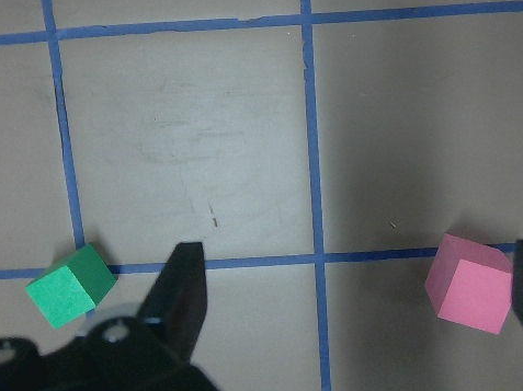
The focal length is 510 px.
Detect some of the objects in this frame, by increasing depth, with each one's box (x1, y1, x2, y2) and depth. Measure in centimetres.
pink cube: [425, 234, 512, 334], 45.7 cm
green cube: [26, 244, 116, 329], 46.8 cm

